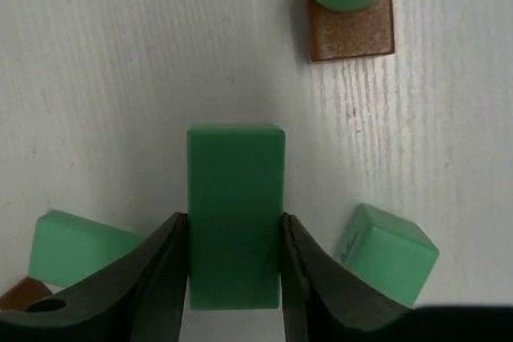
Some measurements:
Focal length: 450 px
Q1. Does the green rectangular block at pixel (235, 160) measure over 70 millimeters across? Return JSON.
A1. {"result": false}

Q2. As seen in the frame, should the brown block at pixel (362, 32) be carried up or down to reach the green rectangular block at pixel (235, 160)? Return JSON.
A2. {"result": "down"}

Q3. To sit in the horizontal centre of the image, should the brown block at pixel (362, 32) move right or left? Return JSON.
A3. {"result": "left"}

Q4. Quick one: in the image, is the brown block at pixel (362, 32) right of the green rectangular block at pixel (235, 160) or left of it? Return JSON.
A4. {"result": "right"}

